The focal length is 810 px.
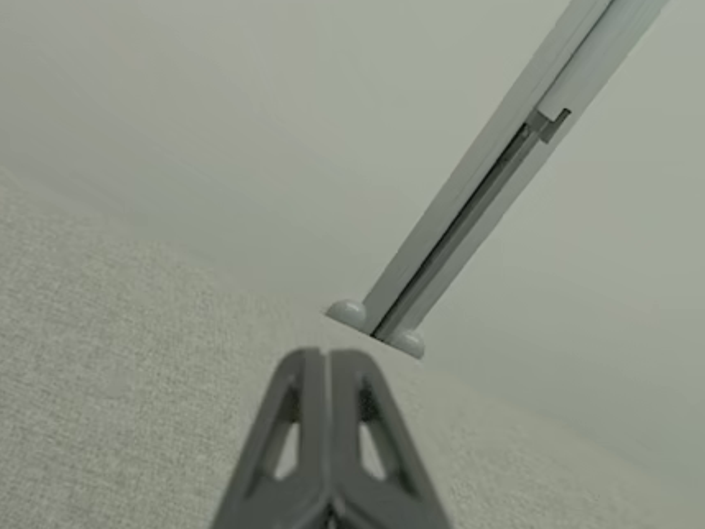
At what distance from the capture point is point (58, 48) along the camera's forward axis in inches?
26.13

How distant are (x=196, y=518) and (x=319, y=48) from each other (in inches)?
19.93

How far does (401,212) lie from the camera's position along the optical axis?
2.478 ft

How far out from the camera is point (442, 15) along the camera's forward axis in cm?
68.2

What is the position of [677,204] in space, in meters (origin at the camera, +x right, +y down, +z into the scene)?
(0.312, -0.056, 0.770)

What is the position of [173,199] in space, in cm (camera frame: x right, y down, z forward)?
(-16.3, -5.8, 73.1)

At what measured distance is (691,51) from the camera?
71.0 centimetres

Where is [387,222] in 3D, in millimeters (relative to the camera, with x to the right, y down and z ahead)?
(33, -38, 758)

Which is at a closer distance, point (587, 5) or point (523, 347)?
point (587, 5)

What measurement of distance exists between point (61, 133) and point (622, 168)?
50.6 cm

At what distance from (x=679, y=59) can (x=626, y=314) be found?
25.4cm

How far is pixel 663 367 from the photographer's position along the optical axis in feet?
2.778

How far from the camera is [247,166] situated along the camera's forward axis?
28.45 inches

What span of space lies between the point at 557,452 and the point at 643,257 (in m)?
0.386

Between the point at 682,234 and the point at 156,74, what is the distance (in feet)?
1.688

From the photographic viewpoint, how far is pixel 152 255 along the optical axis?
39.9 cm

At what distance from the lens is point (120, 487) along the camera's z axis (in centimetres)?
24.8

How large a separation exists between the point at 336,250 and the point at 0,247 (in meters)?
0.455

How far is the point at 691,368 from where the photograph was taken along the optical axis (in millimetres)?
849
